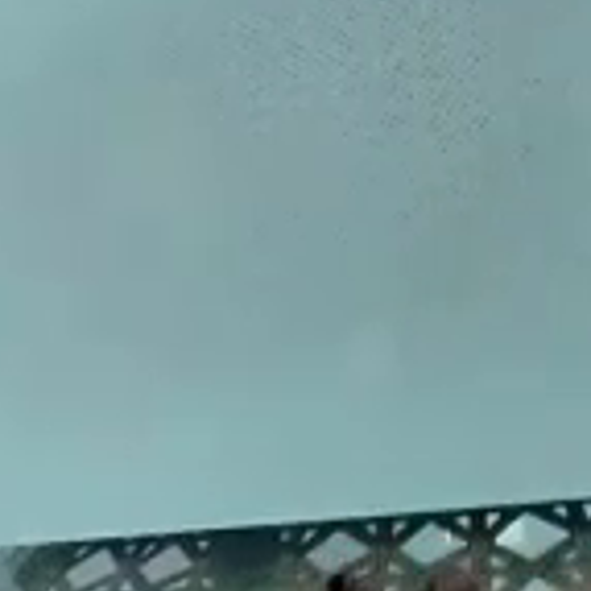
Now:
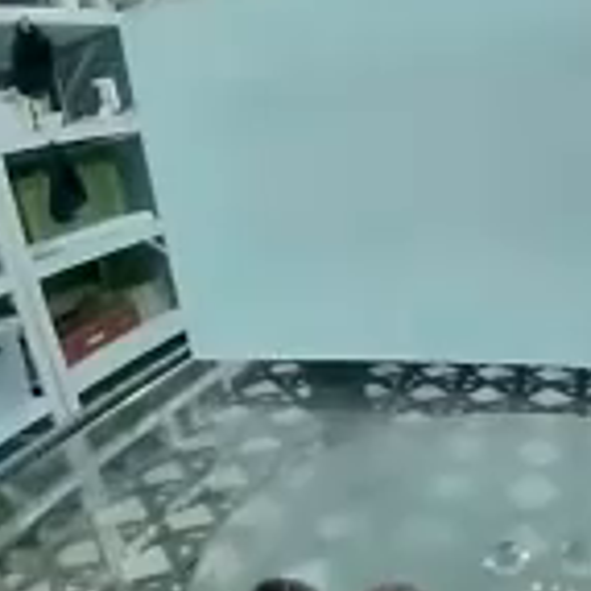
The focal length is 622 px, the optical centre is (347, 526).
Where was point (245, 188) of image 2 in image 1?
out of view
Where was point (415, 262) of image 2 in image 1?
[269, 366]
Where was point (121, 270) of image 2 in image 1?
out of view
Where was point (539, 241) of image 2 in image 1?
[488, 300]
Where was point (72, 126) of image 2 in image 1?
out of view
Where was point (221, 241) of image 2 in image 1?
out of view
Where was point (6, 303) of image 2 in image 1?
out of view
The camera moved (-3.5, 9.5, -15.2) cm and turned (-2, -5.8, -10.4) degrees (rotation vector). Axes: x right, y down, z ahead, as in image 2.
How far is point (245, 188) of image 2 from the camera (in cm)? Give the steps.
Same point in image 1: out of view, so can't triangulate
Estimated depth ≈ 35.9 cm
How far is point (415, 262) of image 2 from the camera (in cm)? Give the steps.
Same point in image 1: (269, 366)
Lens distortion: too large to triangulate
Estimated depth ≈ 35.2 cm
